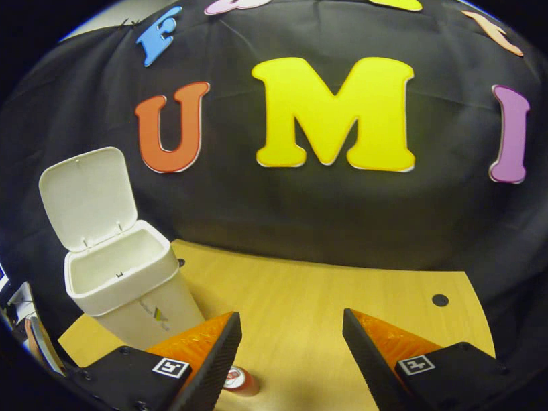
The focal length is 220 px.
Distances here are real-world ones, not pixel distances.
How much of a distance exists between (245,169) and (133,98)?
1.952 ft

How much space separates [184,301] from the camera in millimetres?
302

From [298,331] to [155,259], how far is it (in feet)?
1.139

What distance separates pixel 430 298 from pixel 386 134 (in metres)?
0.484

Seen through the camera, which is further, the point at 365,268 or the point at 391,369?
the point at 365,268

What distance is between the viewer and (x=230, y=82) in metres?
0.467

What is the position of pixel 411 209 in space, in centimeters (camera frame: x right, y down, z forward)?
(31.9, 0.5, 42.6)

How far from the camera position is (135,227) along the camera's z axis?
37.2 cm

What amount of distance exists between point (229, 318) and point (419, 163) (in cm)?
47.2

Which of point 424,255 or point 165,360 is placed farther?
point 424,255

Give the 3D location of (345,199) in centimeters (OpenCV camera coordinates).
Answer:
(16.5, -1.7, 47.5)

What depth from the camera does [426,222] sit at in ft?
1.389

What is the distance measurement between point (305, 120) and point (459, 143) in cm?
36.3

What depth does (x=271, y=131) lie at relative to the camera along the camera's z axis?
1.563 ft

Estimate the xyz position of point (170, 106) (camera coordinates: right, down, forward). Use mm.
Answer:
(-330, -356, 548)

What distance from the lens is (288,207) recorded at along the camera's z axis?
53.5 centimetres

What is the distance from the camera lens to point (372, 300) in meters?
0.451

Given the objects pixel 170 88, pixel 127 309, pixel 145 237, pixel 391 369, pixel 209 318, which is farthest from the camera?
pixel 170 88

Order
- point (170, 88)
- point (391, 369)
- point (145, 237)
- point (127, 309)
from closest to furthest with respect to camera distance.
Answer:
point (391, 369) < point (127, 309) < point (145, 237) < point (170, 88)

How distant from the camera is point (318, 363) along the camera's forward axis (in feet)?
1.004

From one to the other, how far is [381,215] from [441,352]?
44.8 centimetres

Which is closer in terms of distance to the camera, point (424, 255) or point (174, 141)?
point (424, 255)

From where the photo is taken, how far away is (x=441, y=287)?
0.427 meters
